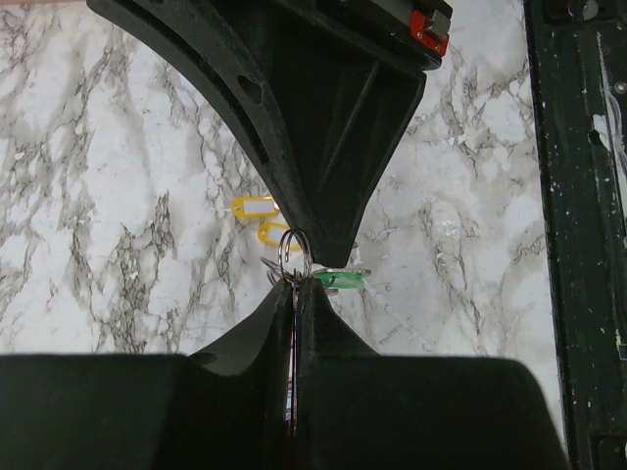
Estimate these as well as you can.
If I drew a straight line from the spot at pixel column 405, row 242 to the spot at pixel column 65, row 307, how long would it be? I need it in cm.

34 cm

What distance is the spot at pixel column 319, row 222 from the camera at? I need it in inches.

6 in

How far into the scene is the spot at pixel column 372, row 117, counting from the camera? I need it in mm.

142 mm

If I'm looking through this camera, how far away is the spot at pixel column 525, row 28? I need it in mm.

411 mm

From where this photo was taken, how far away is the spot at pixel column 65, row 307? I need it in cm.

38 cm

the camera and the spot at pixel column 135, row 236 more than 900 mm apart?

no

